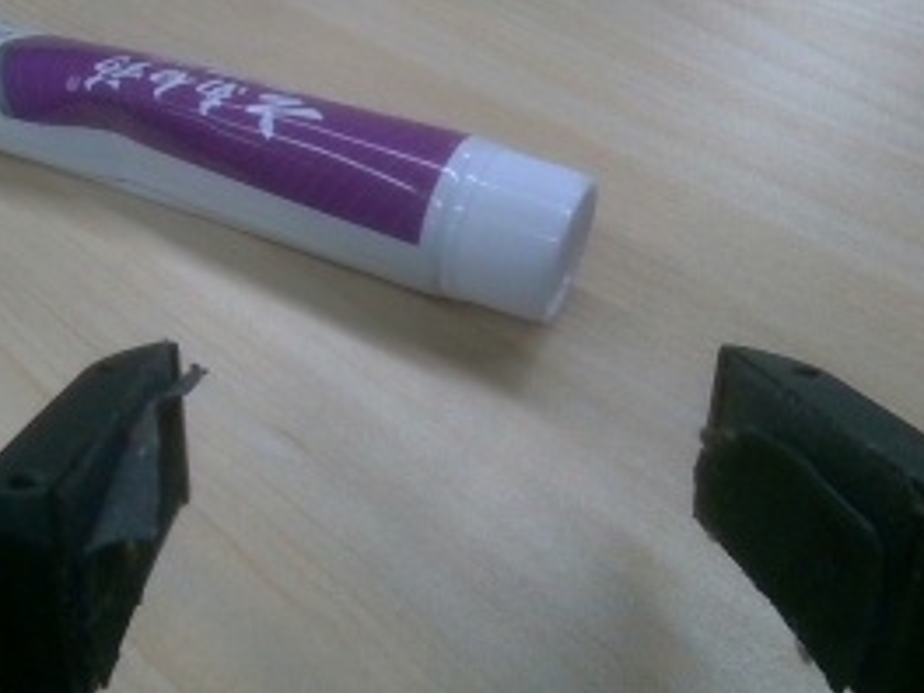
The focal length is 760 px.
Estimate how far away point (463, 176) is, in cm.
12.7
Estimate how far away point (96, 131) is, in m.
0.158
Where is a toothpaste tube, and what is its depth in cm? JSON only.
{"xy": [393, 194], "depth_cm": 13.0}
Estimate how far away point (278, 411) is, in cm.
14.7
